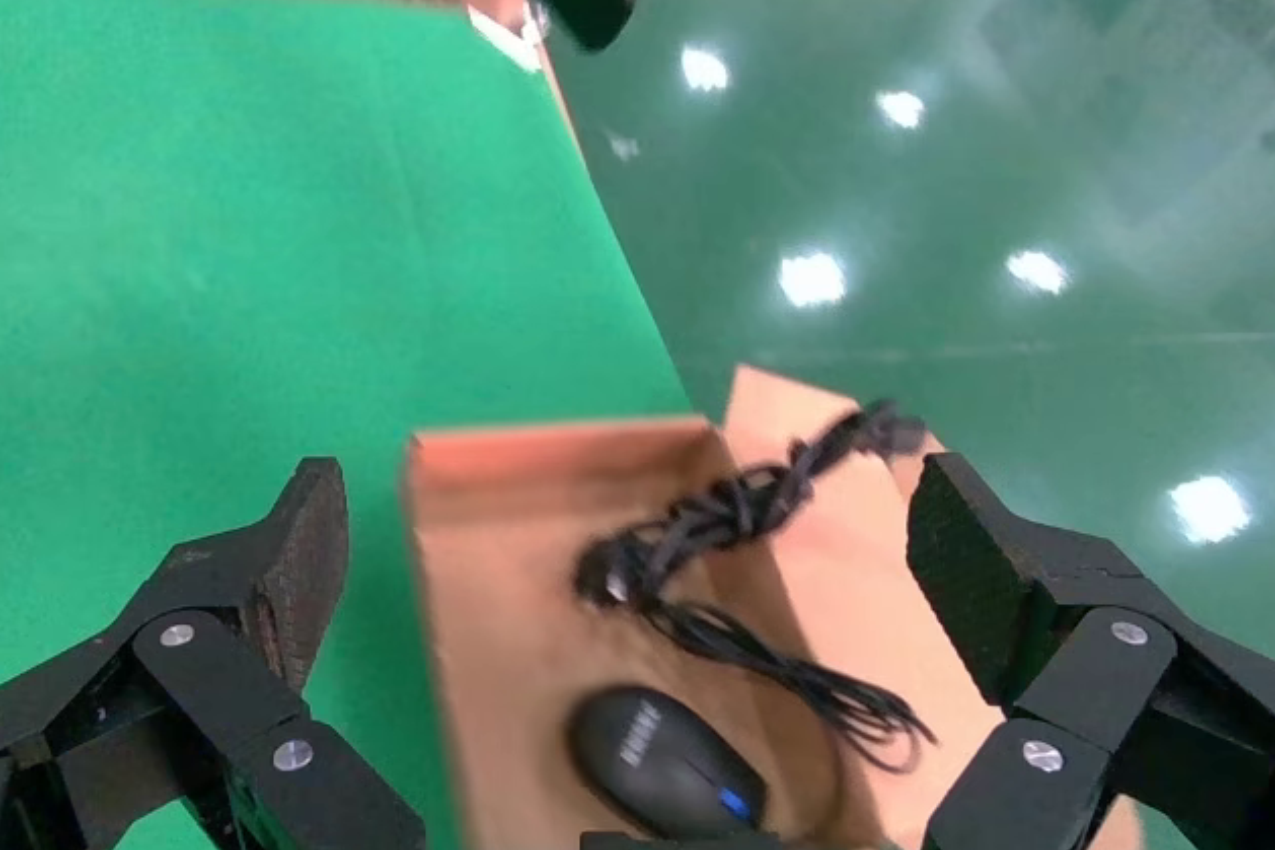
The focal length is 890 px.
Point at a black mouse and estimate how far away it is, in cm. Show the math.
Pixel: (657, 763)
Edges: (625, 814), (706, 723)
Apparent span = √((706 - 625)² + (814 - 723)²) = 122 px
True span ≈ 5.8 cm
Distance = focal length · true span / apparent span = 890 · 5.8 / 122 = 42.3 cm
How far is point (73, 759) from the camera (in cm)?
8.9
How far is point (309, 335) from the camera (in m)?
0.516
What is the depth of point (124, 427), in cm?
45.0
